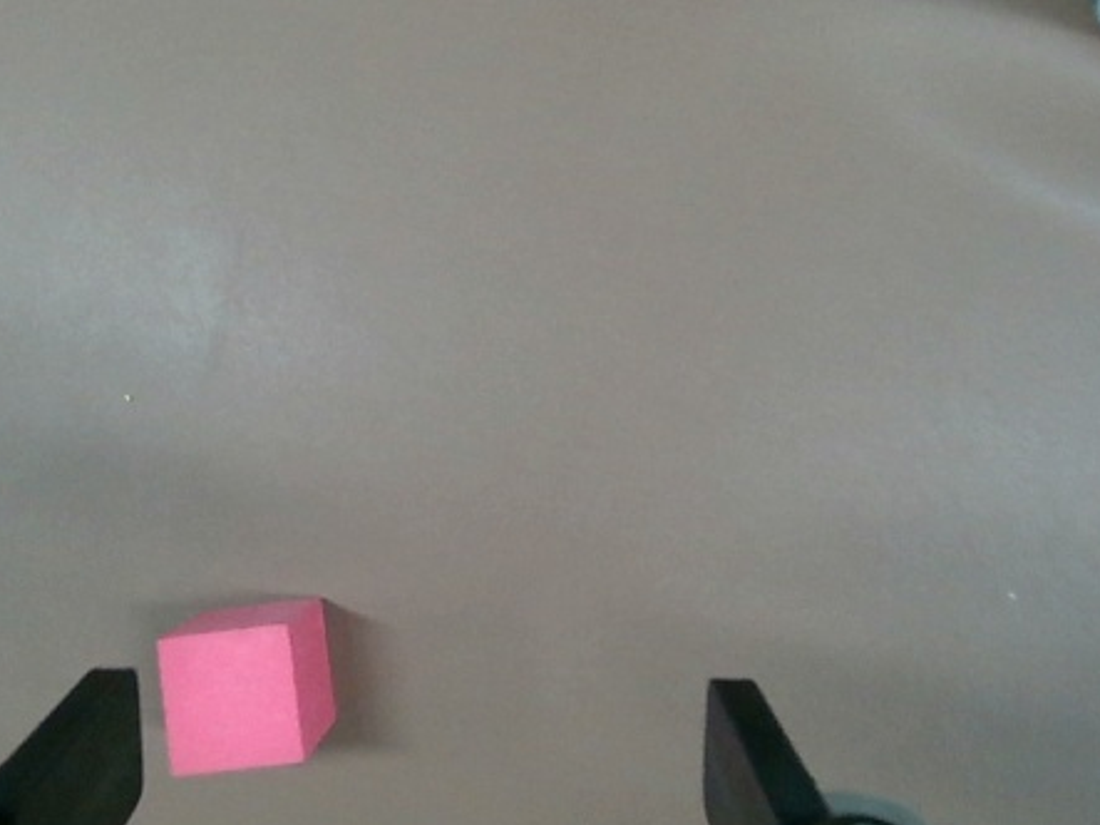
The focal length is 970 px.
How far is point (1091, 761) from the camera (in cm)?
43.2
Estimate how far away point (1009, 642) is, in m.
0.438
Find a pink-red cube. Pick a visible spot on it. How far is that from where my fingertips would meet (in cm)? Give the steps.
Where the fingertips would meet: at (424, 730), depth: about 16.4 cm
Pink-red cube: at (249, 684), depth: about 40.8 cm
Ahead = object depth - fingertip depth = 40.8 - 16.4 = 24.4 cm
Right of the fingertips: about -9.0 cm
Down from the fingertips: about 7.3 cm
Straight-line distance = sqrt(ahead^2 + right^2 + down^2) = sqrt(24.4^2 + (-9.0)^2 + 7.3^2) = 27.0 cm
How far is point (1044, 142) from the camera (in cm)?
44.5
